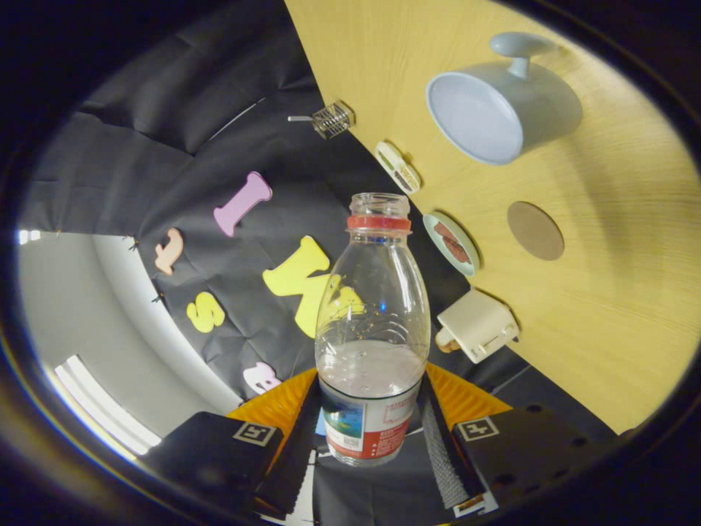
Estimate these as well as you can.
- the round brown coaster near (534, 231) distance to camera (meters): 0.261
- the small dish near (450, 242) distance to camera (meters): 0.549
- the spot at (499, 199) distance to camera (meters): 0.299
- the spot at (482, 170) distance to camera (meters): 0.284
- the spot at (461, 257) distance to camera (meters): 0.542
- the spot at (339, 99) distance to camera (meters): 0.467
